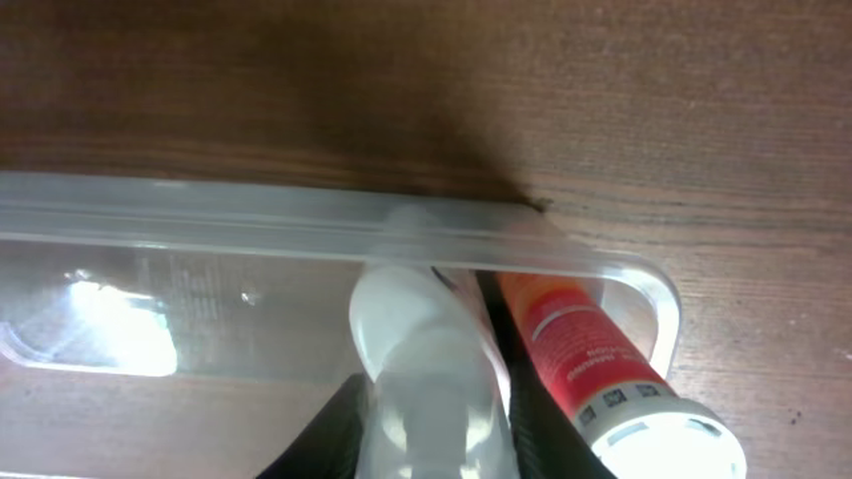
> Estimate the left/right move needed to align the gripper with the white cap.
Right by 0.047 m.
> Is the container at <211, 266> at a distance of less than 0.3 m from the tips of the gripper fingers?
Yes.
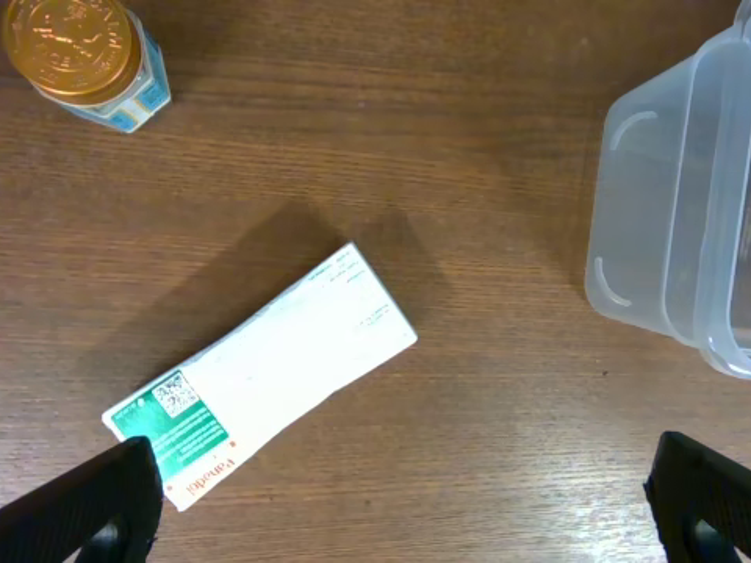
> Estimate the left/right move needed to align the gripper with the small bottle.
Left by 0.106 m.
